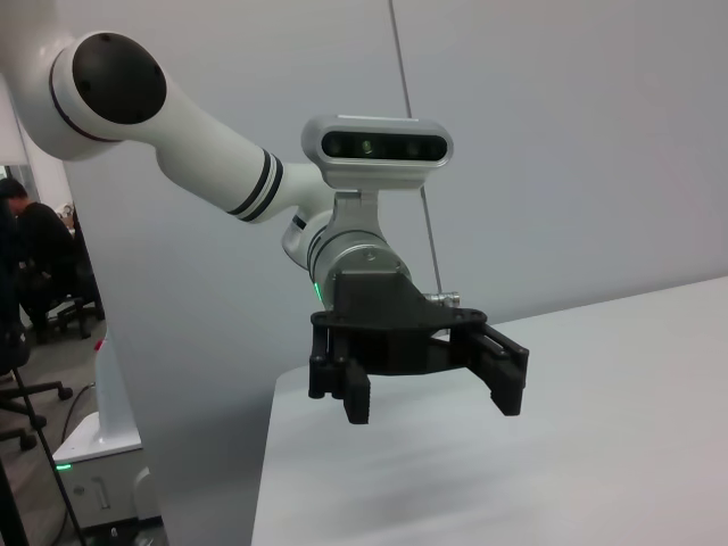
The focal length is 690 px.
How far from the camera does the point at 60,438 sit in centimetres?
266.7

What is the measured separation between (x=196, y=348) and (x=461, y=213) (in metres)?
0.363

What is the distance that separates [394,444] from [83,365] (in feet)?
10.787

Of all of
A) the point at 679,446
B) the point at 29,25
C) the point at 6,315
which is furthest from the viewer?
the point at 6,315

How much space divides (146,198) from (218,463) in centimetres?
34.1

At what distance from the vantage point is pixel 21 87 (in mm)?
420

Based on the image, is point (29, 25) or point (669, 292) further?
point (669, 292)

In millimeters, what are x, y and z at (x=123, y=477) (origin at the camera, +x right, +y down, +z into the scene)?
(-721, 589, 2019)

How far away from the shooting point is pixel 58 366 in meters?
3.583

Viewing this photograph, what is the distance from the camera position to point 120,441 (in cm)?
202.1

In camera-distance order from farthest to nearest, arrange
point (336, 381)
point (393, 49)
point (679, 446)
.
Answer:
point (393, 49)
point (679, 446)
point (336, 381)

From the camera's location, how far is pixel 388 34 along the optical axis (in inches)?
31.26

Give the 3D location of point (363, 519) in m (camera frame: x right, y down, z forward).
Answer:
(-0.006, 0.177, 0.501)

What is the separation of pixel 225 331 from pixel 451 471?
38.9 centimetres

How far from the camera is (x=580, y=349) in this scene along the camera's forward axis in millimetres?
735

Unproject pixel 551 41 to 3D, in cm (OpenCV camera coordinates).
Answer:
(21.1, -27.4, 81.5)

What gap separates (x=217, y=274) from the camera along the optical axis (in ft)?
2.693

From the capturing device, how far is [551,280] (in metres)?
0.876

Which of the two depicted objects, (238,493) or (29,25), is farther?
(238,493)

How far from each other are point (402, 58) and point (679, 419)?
0.489 metres

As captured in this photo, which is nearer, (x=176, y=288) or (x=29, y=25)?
(x=29, y=25)

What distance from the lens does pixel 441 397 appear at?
68.0 cm

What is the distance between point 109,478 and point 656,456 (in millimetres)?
1848
